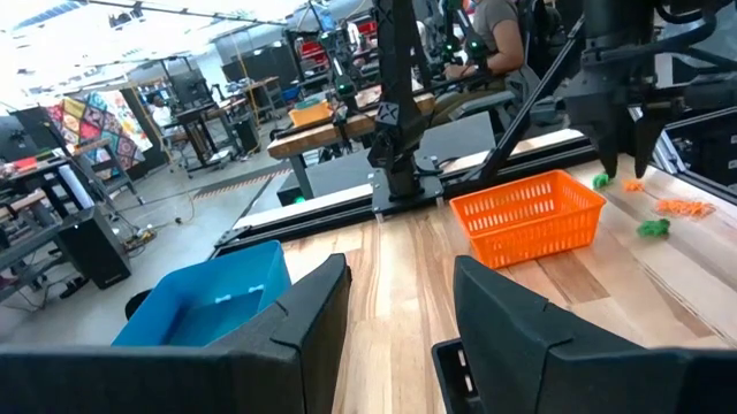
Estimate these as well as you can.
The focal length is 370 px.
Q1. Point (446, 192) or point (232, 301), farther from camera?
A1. Point (446, 192).

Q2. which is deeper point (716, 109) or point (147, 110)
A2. Point (147, 110).

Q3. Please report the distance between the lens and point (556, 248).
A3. 0.426 m.

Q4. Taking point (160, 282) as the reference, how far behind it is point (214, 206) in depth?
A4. 3.630 m.

